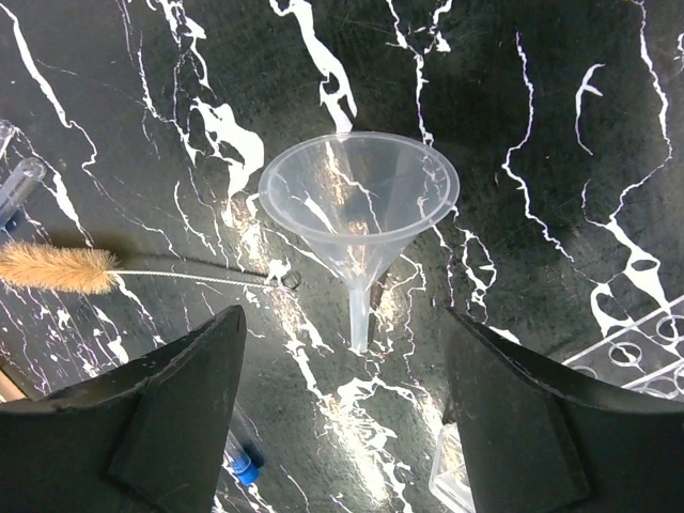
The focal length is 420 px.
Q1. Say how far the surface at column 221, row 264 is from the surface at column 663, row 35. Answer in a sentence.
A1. My estimate is 19.5 cm.

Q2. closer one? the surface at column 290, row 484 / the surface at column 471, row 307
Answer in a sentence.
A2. The surface at column 471, row 307 is nearer the lens.

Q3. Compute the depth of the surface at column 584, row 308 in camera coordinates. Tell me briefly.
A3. 16.2 cm, roughly.

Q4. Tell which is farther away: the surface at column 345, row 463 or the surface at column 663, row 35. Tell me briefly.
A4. The surface at column 345, row 463.

